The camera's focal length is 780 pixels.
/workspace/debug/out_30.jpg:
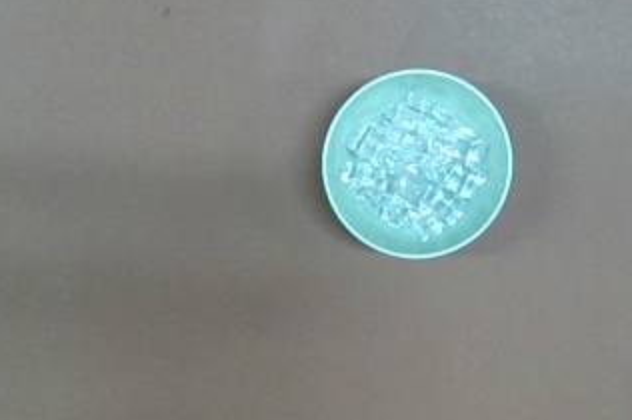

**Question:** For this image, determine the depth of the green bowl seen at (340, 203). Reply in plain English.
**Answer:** The distance between the lens and the green bowl seen at (340, 203) is 57.3 cm.

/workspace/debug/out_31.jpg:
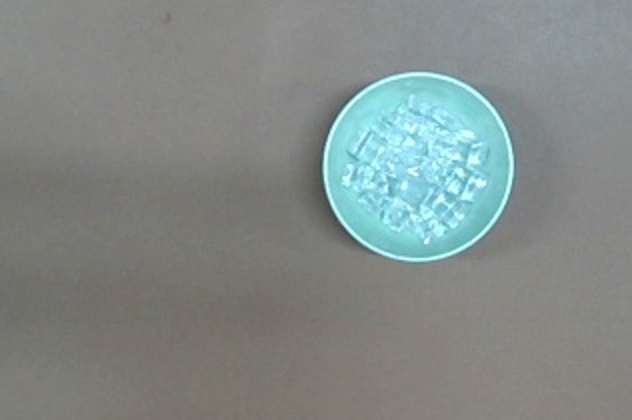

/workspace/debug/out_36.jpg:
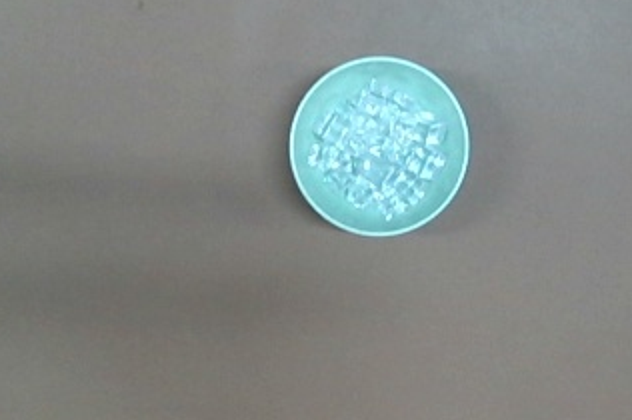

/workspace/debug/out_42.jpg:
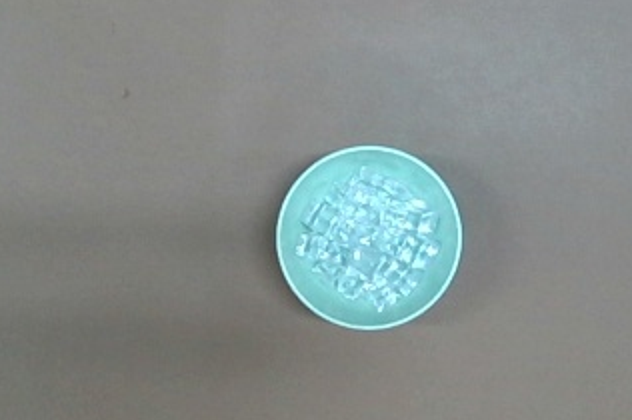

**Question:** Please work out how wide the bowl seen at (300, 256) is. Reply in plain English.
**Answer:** The real-world width of the bowl seen at (300, 256) is close to 14.0 cm.

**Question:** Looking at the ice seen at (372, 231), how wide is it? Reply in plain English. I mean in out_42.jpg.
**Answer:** The ice seen at (372, 231) has a width of 9.7 cm.

